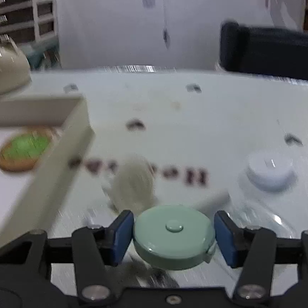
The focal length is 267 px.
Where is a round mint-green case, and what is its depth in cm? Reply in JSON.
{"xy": [173, 236], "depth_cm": 11.7}
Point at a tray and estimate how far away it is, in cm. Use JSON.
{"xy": [62, 160], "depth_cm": 28.7}
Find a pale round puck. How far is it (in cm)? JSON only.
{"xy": [270, 170], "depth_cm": 28.3}
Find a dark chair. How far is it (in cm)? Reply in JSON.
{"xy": [277, 53], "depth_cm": 66.8}
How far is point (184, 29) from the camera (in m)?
1.089
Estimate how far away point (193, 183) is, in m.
0.292
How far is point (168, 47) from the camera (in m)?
1.142
